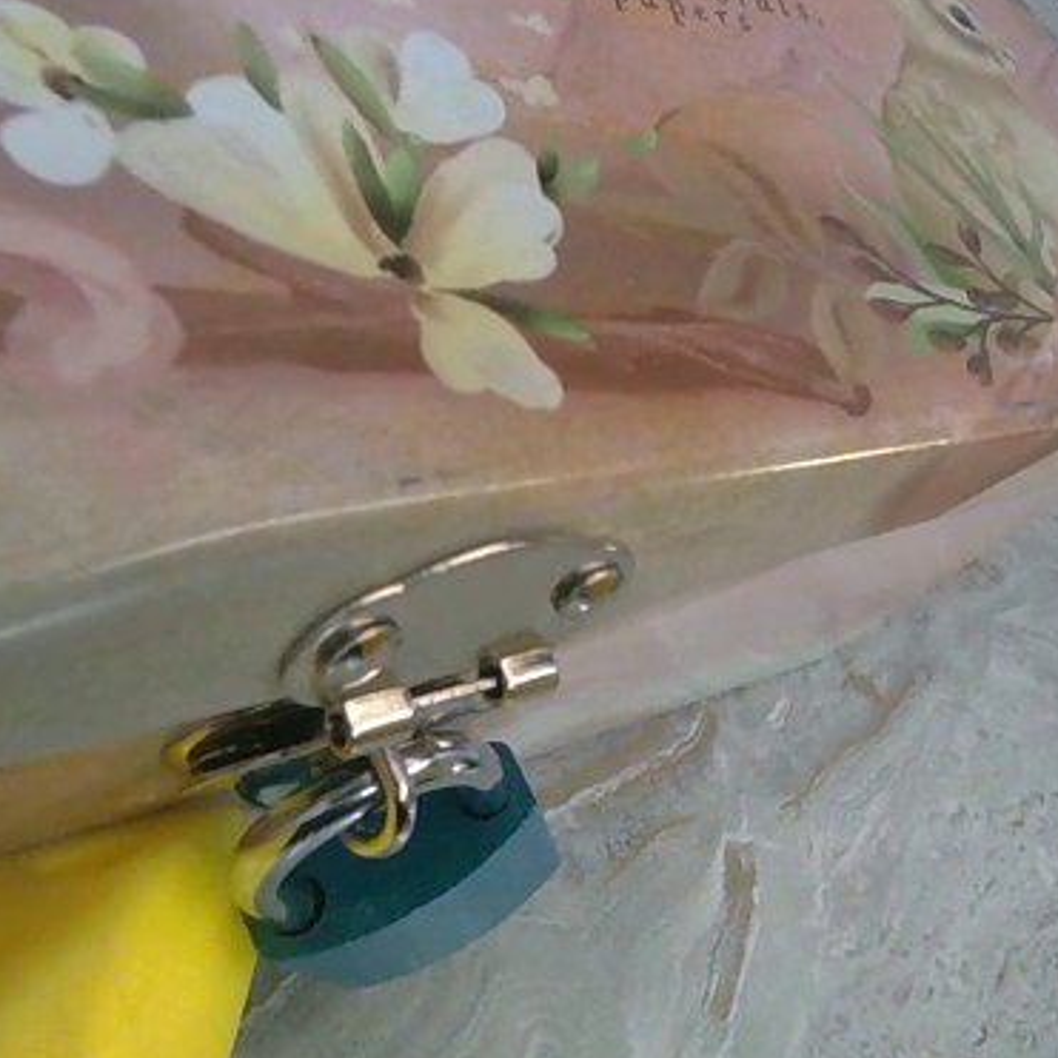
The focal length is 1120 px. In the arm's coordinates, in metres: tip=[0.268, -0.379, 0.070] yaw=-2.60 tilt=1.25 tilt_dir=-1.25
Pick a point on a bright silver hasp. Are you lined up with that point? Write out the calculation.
Bright silver hasp: pixel (434, 648)
Where the gripper would land if lowered vertically: (443, 1018)
Error right in the picture ≈ -0.031 m
Error up in the picture ≈ 0.001 m
Picture right, in the arm's axes = (cos(yaw), sin(yaw)) = (cos(-2.60), sin(-2.60)) = (-0.857, -0.516)
Picture up, in the arm's axes = (-sin(yaw), cos(yaw)) = (0.516, -0.857)
Move = error right * picture right + error up * picture up = -0.031 * (-0.857, -0.516) + 0.001 * (0.516, -0.857) = (0.027, 0.015) m
New position = tip + move = (0.268, -0.379) + (0.027, 0.015) = (0.295, -0.364) m
Distance to move = sqrt(0.027^2 + 0.015^2) = 0.031 m
Lined up (within 0.02 m)? 0.031 >= 0.02, so no
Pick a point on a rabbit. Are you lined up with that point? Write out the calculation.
Rabbit: pixel (982, 129)
Where the gripper would land if lowered vertically: (443, 1018)
Error right in the picture ≈ 0.013 m
Error up in the picture ≈ 0.072 m
Picture right, in the arm's axes = (cos(yaw), sin(yaw)) = (cos(-2.60), sin(-2.60)) = (-0.857, -0.516)
Picture up, in the arm's axes = (-sin(yaw), cos(yaw)) = (0.516, -0.857)
Move = error right * picture right + error up * picture up = 0.013 * (-0.857, -0.516) + 0.072 * (0.516, -0.857) = (0.026, -0.068) m
New position = tip + move = (0.268, -0.379) + (0.026, -0.068) = (0.294, -0.447) m
Distance to move = sqrt(0.026^2 + (-0.068)^2) = 0.073 m
Lined up (within 0.02 m)? 0.073 >= 0.02, so no
